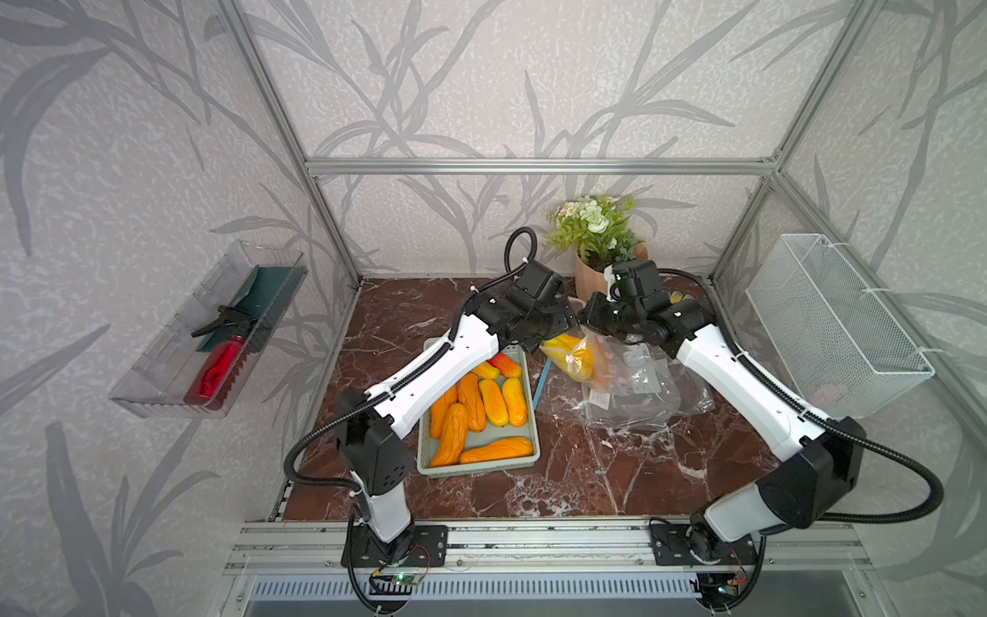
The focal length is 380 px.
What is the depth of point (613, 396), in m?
0.959
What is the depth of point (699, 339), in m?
0.521
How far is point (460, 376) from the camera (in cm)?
51.7
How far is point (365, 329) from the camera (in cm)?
110.0
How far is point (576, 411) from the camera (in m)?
0.938
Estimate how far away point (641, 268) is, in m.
0.583
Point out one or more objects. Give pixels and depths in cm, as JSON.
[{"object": "orange mango right side", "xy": [511, 389], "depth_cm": 91.9}]
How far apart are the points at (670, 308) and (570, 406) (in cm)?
45.8
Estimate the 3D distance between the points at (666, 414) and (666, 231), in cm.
56.3
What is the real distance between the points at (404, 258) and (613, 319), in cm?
78.9
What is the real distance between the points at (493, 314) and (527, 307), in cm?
6.9
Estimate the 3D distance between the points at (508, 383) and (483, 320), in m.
0.431
